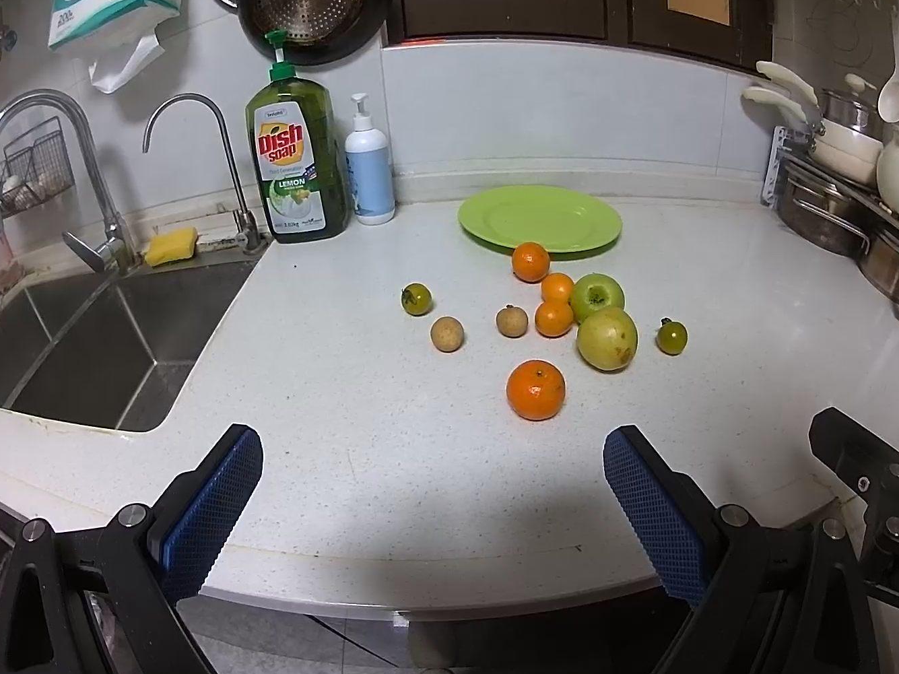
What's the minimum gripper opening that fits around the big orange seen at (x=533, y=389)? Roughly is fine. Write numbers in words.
Four centimetres
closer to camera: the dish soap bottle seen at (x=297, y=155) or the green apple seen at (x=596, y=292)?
The green apple
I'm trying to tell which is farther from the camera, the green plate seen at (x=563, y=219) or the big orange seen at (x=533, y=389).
The green plate
